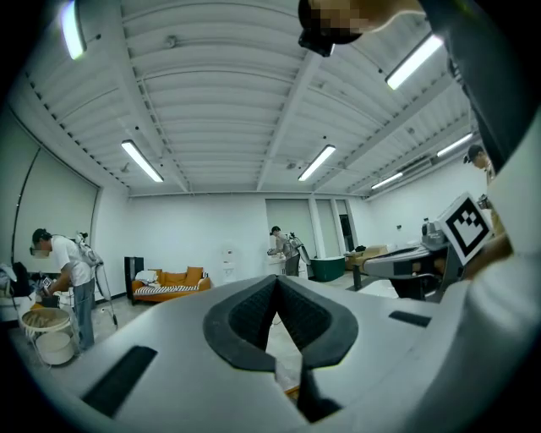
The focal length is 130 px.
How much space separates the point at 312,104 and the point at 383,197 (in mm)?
4852

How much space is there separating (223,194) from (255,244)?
159.3 cm

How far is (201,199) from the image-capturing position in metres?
3.072

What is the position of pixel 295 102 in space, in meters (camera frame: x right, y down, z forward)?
(0.243, -1.286, 1.184)

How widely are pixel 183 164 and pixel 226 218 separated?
5.237ft

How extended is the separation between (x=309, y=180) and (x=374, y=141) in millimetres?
1979

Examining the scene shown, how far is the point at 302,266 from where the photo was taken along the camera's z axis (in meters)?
2.921

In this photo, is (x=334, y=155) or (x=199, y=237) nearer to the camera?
(x=334, y=155)

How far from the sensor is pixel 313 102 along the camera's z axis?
132.2cm

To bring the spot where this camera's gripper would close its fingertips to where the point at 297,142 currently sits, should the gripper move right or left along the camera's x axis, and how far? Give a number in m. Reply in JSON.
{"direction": "right", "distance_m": 0.394}

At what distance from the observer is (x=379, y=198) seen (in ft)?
14.255

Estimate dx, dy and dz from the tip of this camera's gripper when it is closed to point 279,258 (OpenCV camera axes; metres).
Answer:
(0.122, 1.039, 3.017)

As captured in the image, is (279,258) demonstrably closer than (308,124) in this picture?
No

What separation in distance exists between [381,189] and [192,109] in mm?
6017

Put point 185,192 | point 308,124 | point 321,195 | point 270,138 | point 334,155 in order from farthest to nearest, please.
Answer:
point 321,195 > point 185,192 > point 334,155 > point 270,138 > point 308,124

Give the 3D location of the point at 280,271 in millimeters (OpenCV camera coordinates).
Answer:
(136, 1267, 2756)

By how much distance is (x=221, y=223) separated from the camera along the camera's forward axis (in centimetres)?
307.1

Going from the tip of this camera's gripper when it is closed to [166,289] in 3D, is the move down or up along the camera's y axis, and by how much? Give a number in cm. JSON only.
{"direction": "down", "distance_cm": 142.7}

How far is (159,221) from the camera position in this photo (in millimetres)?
2587

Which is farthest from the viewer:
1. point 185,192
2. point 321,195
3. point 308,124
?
point 321,195

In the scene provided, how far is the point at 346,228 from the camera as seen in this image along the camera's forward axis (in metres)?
4.461

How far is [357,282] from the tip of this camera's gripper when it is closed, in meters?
0.998

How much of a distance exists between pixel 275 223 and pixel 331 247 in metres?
2.087

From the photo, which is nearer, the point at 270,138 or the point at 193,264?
the point at 270,138

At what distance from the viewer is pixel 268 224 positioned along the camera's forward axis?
3544 mm

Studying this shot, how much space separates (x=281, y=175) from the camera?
3.141 m

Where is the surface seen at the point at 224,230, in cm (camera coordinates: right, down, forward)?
(-123.4, 38.5, 305.3)
